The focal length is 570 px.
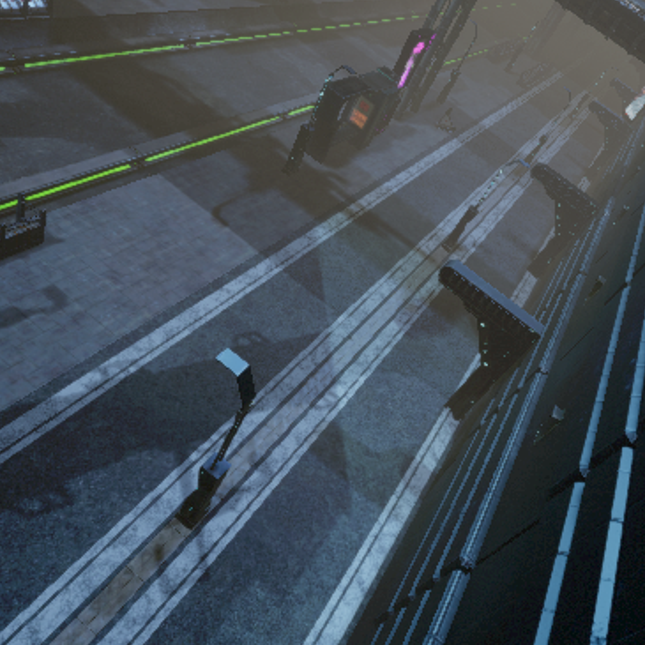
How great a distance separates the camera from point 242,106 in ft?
99.2

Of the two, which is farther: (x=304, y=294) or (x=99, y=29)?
(x=99, y=29)

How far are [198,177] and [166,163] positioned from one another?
2.40 metres

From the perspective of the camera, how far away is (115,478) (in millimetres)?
14600

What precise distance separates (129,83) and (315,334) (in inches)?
647

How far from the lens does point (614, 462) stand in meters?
6.50

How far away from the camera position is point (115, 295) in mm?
18060

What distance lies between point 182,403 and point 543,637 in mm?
12471

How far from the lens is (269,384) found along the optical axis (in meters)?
17.9

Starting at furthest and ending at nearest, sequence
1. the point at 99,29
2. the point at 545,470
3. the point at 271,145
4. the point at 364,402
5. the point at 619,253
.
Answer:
the point at 99,29 → the point at 271,145 → the point at 364,402 → the point at 619,253 → the point at 545,470

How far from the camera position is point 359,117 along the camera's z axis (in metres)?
28.9

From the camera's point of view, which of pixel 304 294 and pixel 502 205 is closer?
pixel 304 294

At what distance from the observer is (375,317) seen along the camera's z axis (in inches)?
853

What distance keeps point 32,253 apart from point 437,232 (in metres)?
17.2

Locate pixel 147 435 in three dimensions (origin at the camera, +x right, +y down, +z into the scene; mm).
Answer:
(-4377, 2885, 15557)

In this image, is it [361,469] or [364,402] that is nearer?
[361,469]

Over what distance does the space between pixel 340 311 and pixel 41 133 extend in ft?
44.0

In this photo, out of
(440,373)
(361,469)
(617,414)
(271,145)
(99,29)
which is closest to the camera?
(617,414)

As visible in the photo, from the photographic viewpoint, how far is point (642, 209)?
15239 mm

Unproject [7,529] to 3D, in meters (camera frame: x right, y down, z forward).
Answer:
(-6.47, 4.31, 13.20)

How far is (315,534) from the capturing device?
50.3ft

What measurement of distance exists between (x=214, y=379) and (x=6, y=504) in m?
5.76

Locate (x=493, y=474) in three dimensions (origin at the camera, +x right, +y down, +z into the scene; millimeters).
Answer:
(3442, 3014, 11000)
